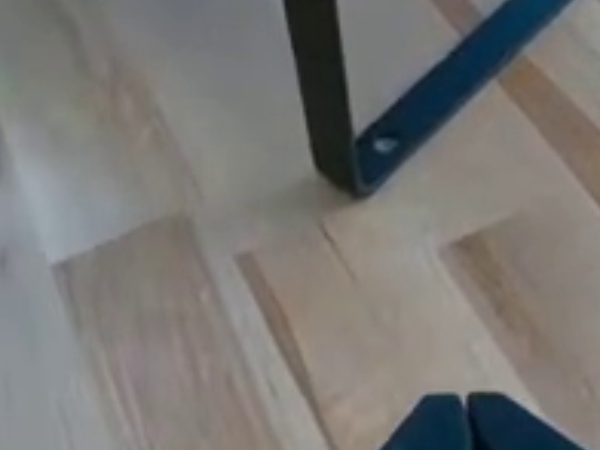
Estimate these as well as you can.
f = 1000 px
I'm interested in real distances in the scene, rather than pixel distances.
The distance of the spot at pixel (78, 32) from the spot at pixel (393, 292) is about 0.145m.
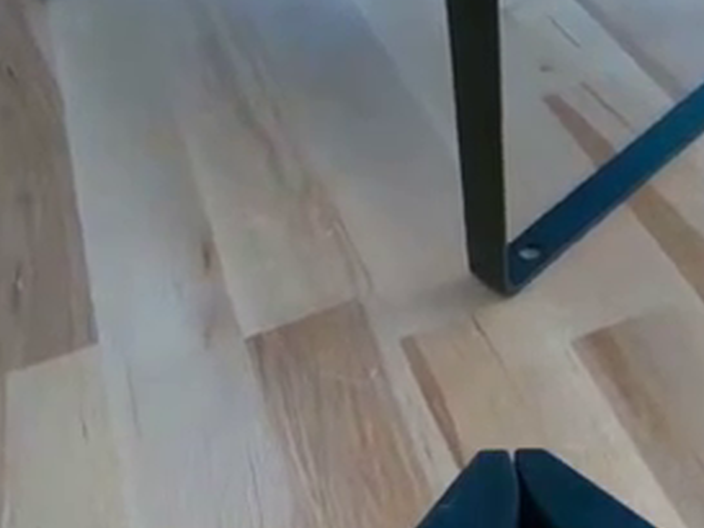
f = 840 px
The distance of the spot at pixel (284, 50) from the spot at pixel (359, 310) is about 0.159m.
